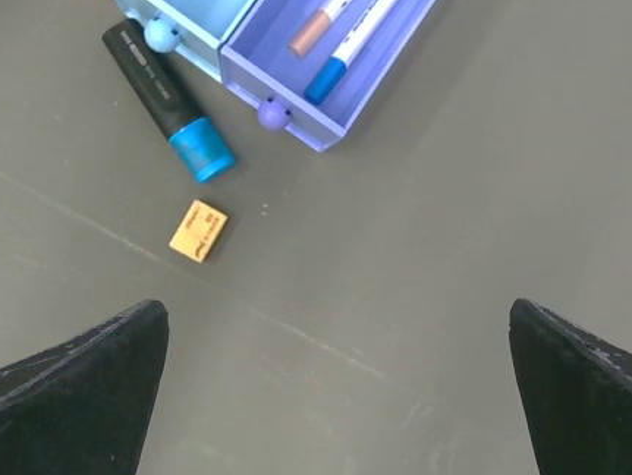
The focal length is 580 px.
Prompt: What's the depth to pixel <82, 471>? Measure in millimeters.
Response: Approximately 104 millimeters.

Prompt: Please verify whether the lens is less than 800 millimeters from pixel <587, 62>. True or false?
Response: True.

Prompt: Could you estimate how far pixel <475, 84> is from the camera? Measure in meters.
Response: Approximately 0.380 meters.

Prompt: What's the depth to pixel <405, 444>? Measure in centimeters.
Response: Approximately 37.5 centimeters.

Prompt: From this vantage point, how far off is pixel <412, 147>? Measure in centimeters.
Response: Approximately 37.5 centimeters.

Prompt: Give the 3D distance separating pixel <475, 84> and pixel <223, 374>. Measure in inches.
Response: Approximately 9.9 inches.

